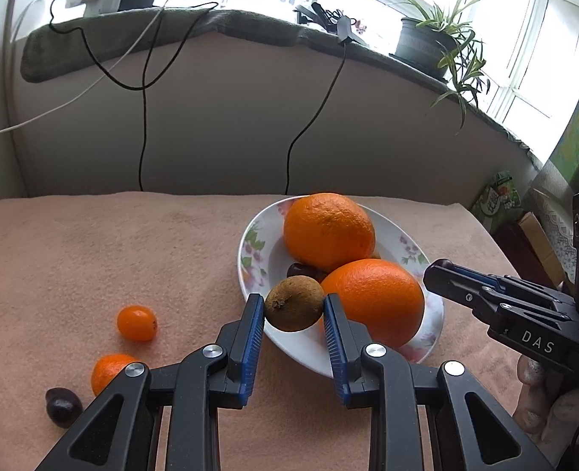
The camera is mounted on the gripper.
Q: Which is nearer in depth, pixel column 346, row 229 or pixel column 256, row 124?
A: pixel column 346, row 229
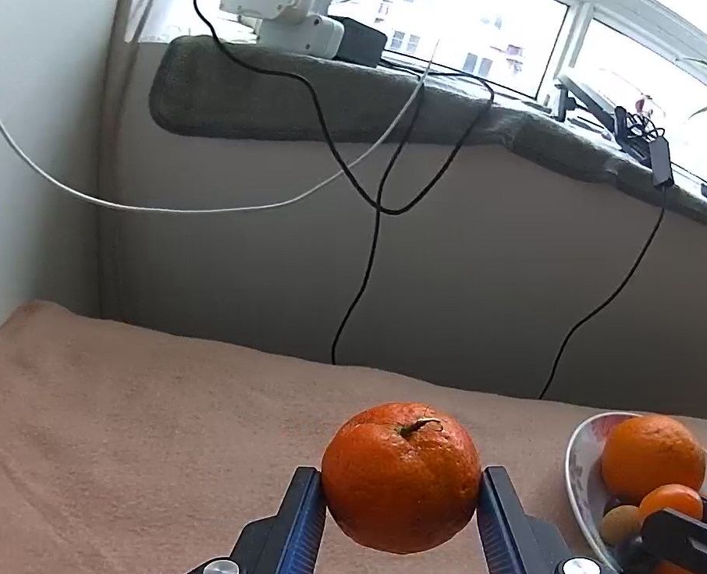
Q: Which is nearer in depth, pixel column 567, row 31 or pixel column 168, row 414?
A: pixel column 168, row 414
